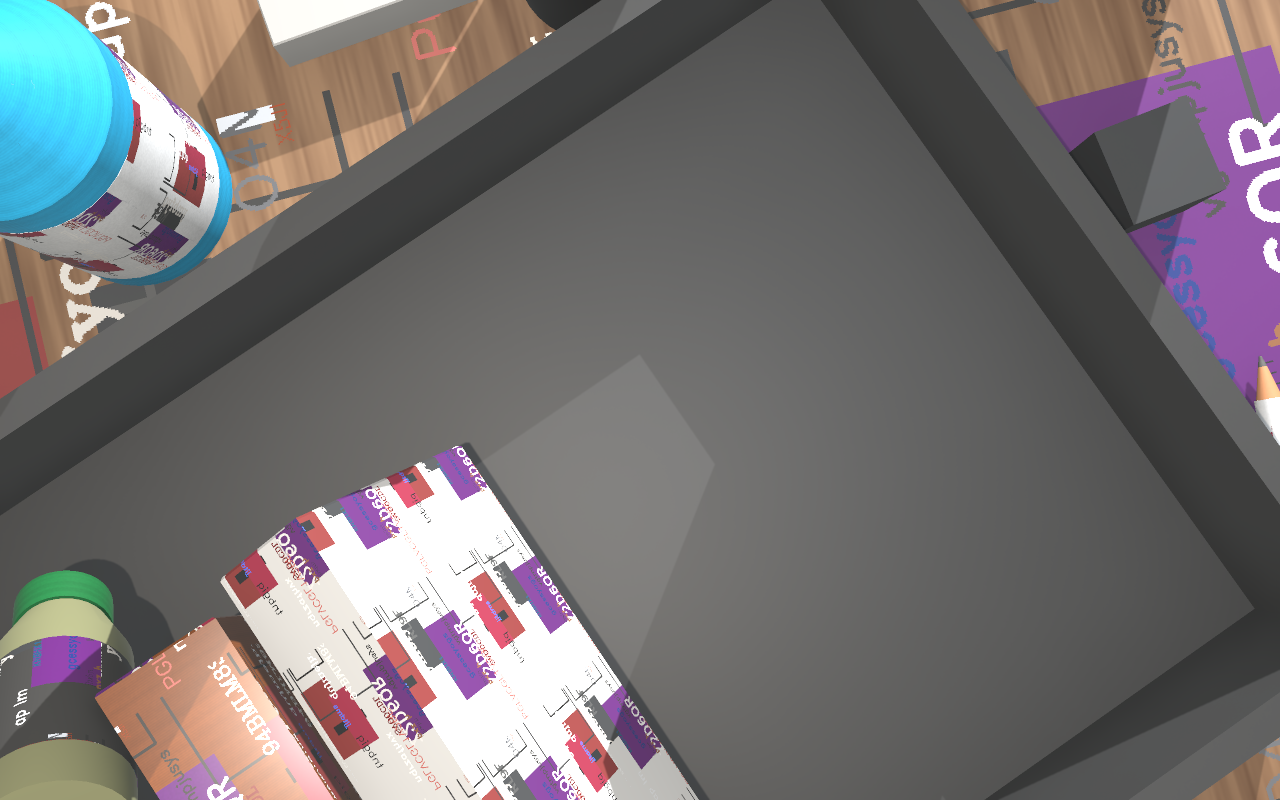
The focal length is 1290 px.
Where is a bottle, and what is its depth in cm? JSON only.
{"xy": [61, 693], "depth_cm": 36.4}
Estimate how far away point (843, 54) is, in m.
0.47
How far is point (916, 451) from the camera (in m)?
0.46
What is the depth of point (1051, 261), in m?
0.43
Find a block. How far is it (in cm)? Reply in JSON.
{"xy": [1150, 165], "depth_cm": 43.8}
